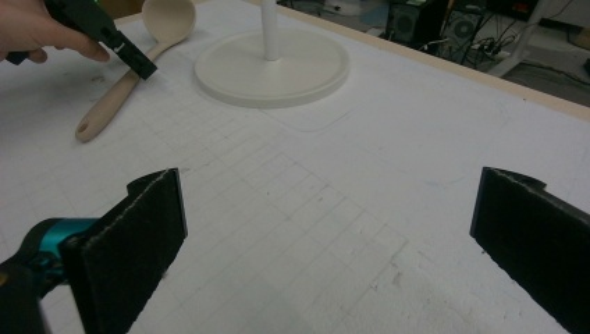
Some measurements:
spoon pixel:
(118, 89)
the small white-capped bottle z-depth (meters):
No small white-capped bottle visible.
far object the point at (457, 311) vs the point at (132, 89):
point at (132, 89)
